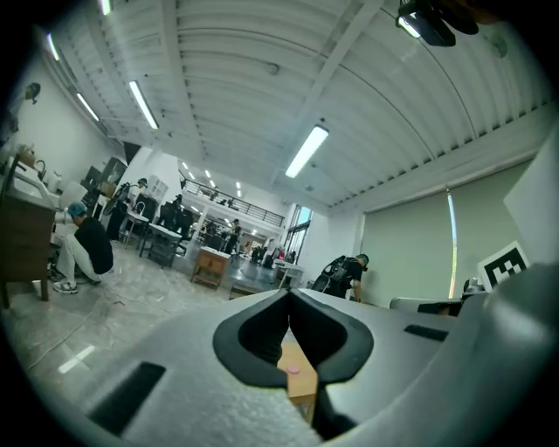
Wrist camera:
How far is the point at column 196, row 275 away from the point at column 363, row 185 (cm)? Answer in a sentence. Going straight from the point at column 196, row 275 to the point at column 363, row 185 covers 387.1 cm.
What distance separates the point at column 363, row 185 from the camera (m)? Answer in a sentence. The point at column 363, row 185 is at a depth of 2.345 m.
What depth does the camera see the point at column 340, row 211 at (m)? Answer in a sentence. Along the camera's viewing axis, the point at column 340, row 211 is 3.233 m out.
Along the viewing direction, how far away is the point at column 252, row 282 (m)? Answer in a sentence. From where the picture was taken, the point at column 252, row 282 is about 3.060 m away.
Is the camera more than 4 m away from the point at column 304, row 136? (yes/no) no
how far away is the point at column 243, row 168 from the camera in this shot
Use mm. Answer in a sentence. The camera sees the point at column 243, row 168 at a depth of 3027 mm.
